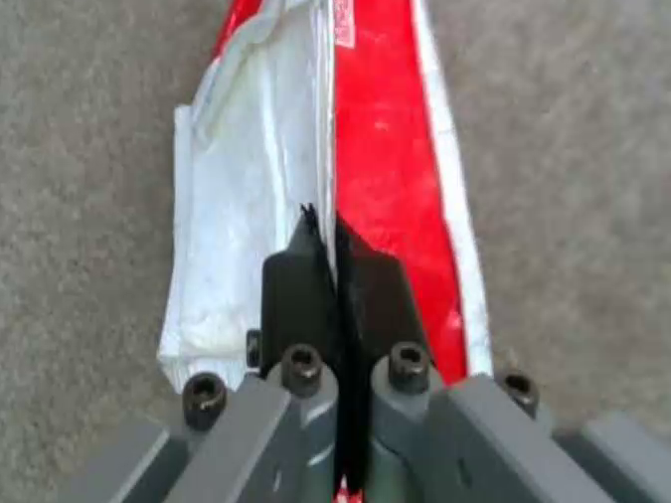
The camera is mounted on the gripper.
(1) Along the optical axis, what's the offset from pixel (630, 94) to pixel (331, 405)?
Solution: -4.3 inches
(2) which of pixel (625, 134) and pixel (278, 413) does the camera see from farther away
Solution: pixel (625, 134)
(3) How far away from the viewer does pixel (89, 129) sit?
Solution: 6.8 inches
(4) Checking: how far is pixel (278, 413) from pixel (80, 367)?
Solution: 4.2 inches
